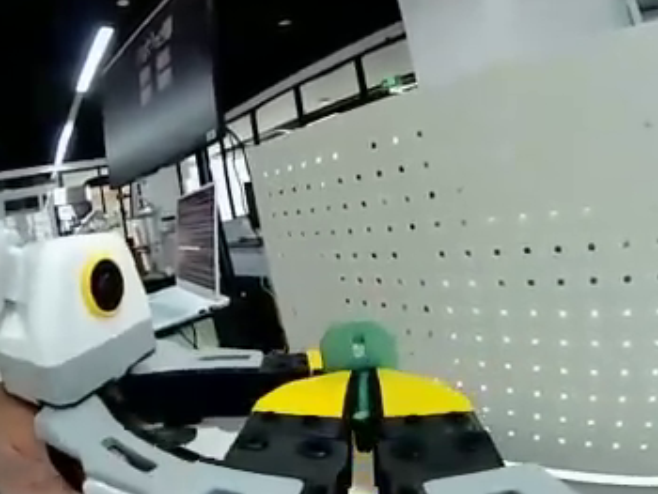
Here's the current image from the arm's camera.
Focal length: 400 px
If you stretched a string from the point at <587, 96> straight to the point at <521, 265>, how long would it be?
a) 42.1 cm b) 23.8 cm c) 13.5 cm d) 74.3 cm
c) 13.5 cm
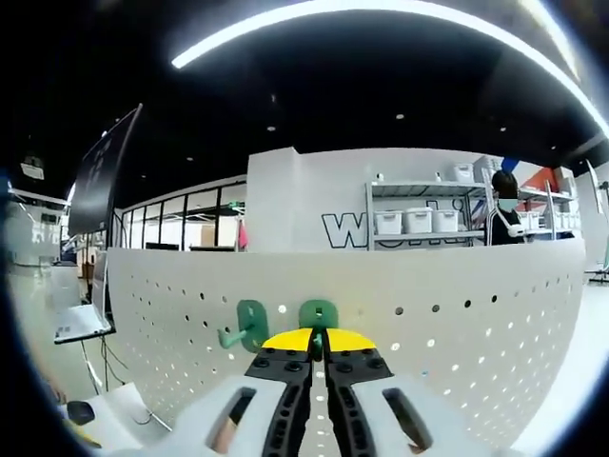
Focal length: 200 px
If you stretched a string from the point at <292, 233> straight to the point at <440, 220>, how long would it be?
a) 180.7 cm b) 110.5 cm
a) 180.7 cm
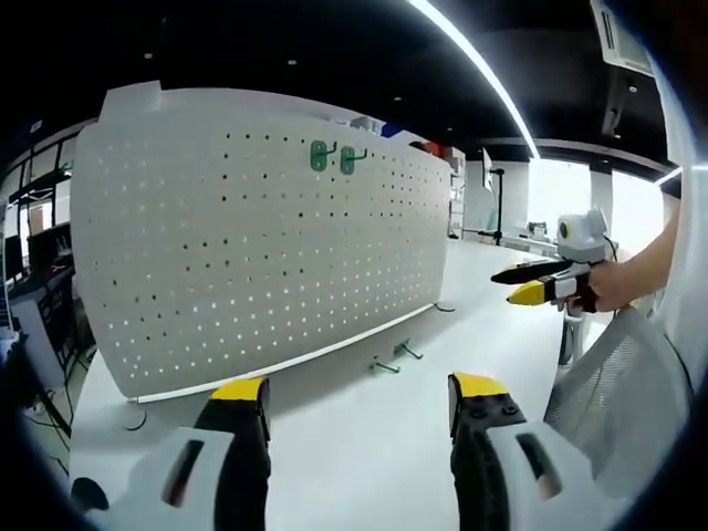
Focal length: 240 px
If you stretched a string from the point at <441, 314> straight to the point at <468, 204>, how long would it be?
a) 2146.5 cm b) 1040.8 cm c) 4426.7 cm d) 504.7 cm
d) 504.7 cm
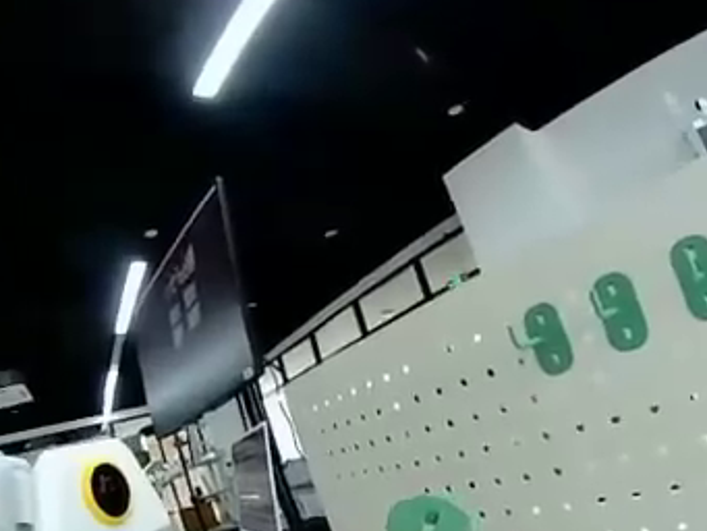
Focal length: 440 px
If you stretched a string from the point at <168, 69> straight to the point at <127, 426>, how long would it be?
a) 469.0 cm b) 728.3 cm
a) 469.0 cm
